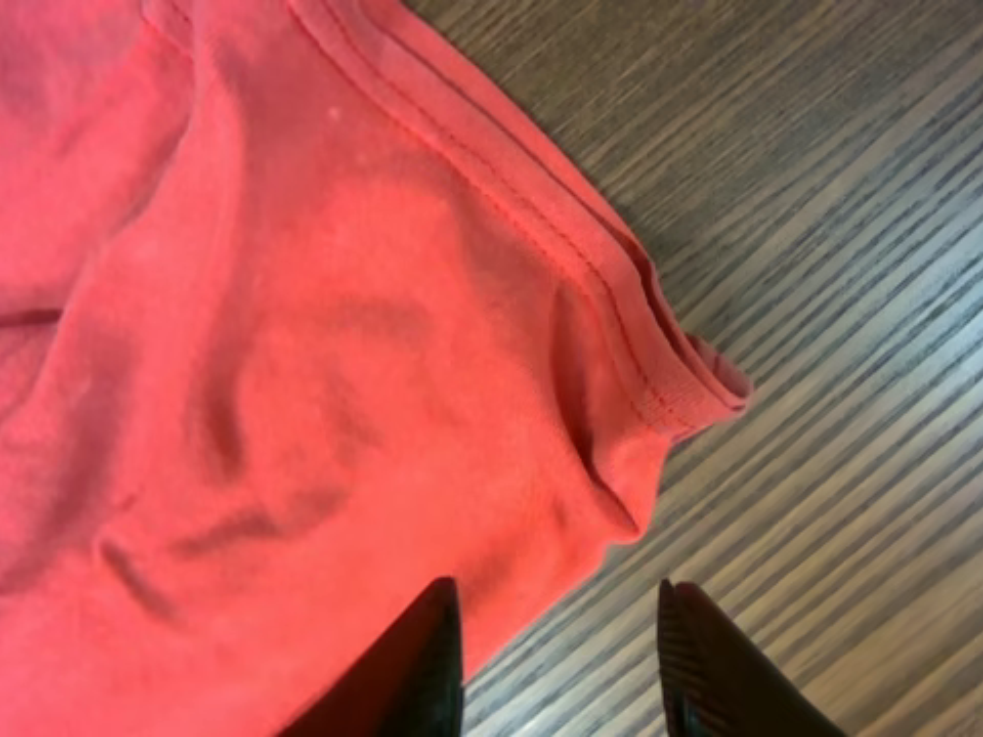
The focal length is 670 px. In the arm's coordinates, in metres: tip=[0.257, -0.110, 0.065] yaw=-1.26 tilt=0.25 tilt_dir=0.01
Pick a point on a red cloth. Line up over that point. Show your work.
Red cloth: pixel (320, 377)
Where the gripper would land: (554, 445)
Gap right in the picture: about -0.058 m
Gap up in the picture: about 0.019 m
Picture right, in the arm's axes = (cos(yaw), sin(yaw)) = (cos(-1.26), sin(-1.26)) = (0.306, -0.952)
Picture up, in the arm's axes = (-sin(yaw), cos(yaw)) = (0.952, 0.306)
Move = gap right * picture right + gap up * picture up = -0.058 * (0.306, -0.952) + 0.019 * (0.952, 0.306) = (0.000, 0.061) m
Target = tip + move = (0.257, -0.110) + (0.000, 0.061) = (0.257, -0.049) m
Length of the move = sqrt(0.000^2 + 0.061^2) = 0.061 m
Lined up before the move (within 0.02 m)? 0.061 >= 0.02, so no
